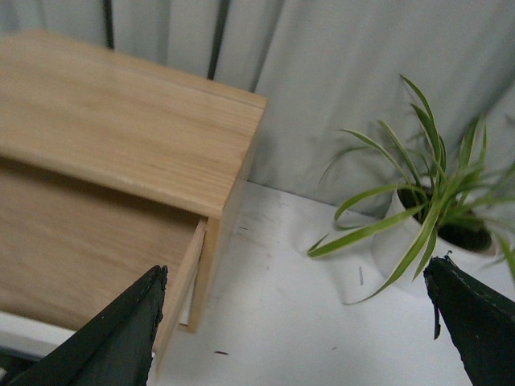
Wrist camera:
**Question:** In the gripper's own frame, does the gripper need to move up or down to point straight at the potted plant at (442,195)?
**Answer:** For pointing at the potted plant at (442,195), the required vertical shift in the gripper's frame is down.

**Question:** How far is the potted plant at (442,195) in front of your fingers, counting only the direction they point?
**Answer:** The gripper's remaining advance to be level with the potted plant at (442,195) is 302 mm.

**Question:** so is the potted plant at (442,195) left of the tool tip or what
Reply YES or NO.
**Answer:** NO

